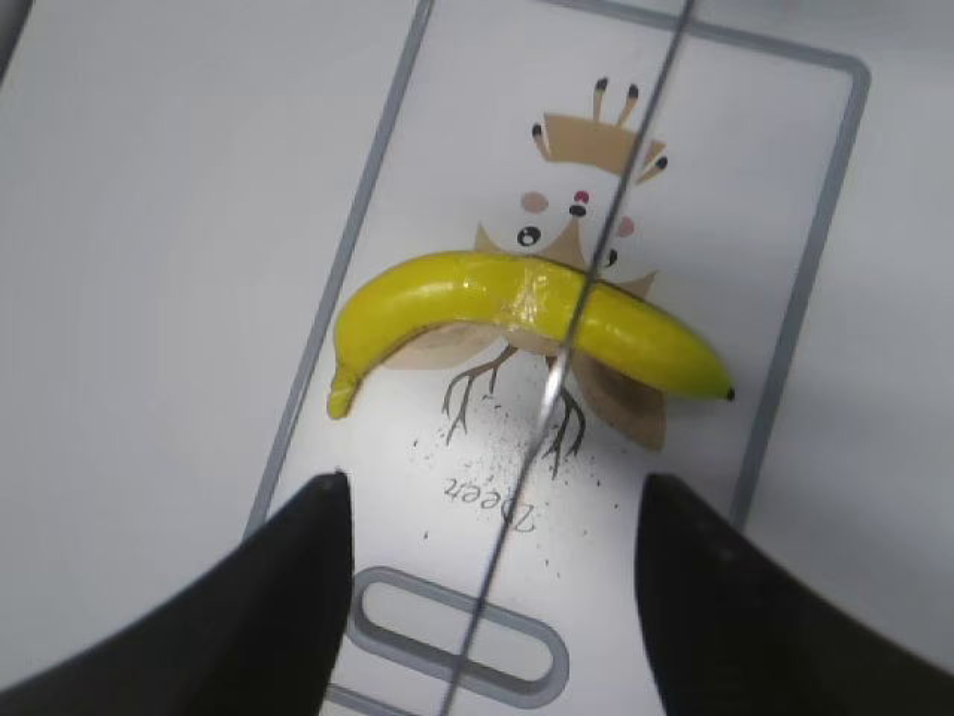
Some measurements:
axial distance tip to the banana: 21.2 cm
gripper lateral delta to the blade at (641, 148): right by 7.4 cm
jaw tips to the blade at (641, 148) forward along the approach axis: 26.4 cm
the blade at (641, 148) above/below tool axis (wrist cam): up by 3.3 cm
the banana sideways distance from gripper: right by 1.3 cm
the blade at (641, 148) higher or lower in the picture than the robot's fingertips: higher
